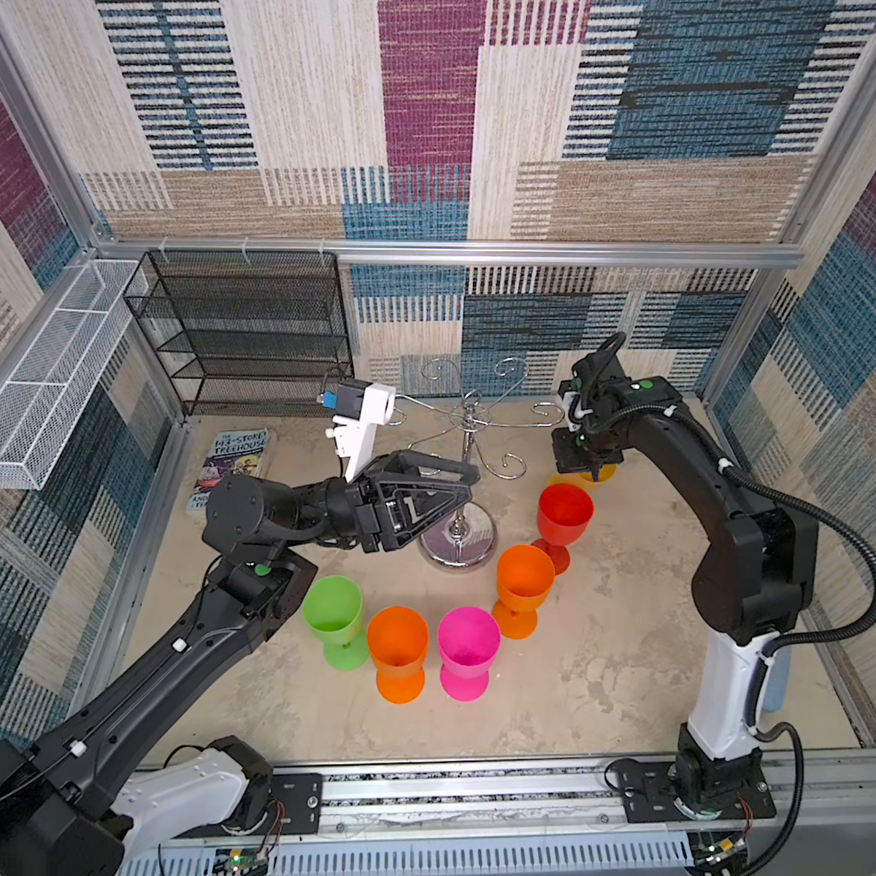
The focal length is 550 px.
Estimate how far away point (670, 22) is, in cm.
73.3
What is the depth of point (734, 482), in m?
0.56
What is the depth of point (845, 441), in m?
0.88
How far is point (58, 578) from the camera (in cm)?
85.8
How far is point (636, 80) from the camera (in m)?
0.79
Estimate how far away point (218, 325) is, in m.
1.12
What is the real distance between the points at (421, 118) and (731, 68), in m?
0.44
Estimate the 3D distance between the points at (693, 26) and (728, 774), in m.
0.95
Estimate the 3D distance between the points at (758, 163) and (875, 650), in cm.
77.4
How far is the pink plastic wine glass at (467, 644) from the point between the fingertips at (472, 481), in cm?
39.0
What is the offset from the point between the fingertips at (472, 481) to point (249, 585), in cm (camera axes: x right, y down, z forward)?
-20.5, 9.7, 1.6
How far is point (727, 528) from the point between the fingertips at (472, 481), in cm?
24.6
